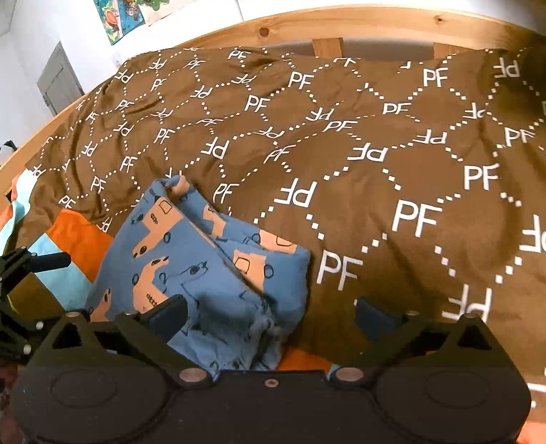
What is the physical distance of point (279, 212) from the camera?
222mm

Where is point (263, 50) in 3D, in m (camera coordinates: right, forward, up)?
(-0.015, 0.395, 0.297)

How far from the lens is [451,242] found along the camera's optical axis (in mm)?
146

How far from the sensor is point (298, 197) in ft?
0.718

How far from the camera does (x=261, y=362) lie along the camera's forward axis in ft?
0.503

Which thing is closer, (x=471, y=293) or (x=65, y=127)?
(x=471, y=293)

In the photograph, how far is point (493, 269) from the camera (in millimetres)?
121

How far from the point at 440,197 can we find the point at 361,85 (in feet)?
0.713

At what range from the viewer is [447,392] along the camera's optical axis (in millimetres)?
38

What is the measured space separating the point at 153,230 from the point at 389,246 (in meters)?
0.202

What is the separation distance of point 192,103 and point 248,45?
0.511 feet

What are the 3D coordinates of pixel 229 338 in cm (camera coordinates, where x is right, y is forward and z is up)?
(-2.9, 16.2, -7.6)

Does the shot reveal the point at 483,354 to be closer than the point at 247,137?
Yes

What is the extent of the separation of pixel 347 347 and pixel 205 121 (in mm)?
340

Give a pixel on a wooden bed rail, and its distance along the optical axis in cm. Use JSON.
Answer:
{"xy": [340, 24], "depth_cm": 30.8}

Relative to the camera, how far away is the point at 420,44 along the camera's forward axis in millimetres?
269

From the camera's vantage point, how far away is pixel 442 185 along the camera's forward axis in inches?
6.81

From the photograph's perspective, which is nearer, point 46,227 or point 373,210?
point 373,210
